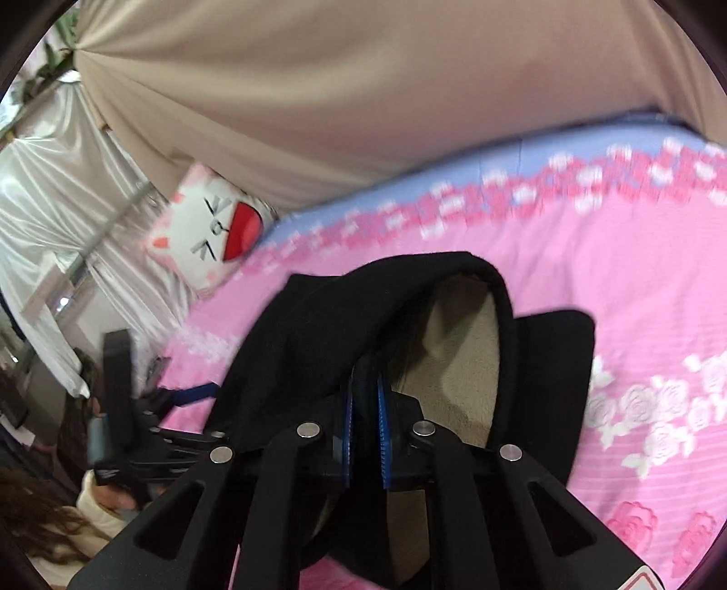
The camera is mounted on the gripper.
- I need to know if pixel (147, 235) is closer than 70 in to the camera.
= yep
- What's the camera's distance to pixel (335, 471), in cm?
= 6.5
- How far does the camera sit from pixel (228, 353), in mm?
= 434
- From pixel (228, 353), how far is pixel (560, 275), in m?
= 0.478
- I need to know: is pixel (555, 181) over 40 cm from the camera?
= nope
